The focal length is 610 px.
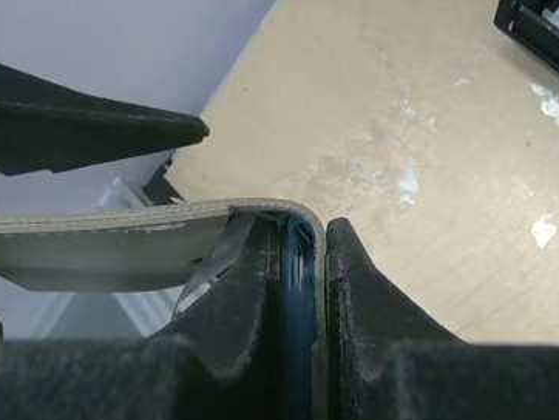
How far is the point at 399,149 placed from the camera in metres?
0.49

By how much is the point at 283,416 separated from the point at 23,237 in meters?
0.06

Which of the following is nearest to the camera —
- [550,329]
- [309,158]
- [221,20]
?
[550,329]

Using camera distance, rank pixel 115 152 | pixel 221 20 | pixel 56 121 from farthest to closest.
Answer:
pixel 221 20, pixel 115 152, pixel 56 121

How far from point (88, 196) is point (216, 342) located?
61.5 centimetres

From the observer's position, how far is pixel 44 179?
61.0cm

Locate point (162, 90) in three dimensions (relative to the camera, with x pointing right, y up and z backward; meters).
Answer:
(-0.118, 0.122, -0.616)

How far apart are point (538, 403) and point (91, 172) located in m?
0.65

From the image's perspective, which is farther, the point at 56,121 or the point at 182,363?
the point at 56,121

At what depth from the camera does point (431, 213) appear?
0.47 metres

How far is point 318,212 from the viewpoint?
52.5 centimetres

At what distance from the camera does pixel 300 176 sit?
0.54 m

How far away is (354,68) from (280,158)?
106 millimetres

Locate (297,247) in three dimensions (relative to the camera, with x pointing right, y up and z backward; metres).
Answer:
(0.004, -0.007, -0.119)

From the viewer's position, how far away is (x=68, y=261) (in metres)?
0.14

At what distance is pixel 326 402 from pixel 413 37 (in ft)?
1.46

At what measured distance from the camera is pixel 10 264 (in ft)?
0.46

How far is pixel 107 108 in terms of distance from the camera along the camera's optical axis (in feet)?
0.63

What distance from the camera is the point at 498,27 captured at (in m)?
0.42

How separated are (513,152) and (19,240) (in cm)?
38.8

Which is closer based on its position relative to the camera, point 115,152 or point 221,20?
point 115,152

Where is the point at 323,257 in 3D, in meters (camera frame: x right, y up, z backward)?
(0.009, -0.009, -0.118)

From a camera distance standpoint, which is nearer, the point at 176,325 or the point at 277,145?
the point at 176,325
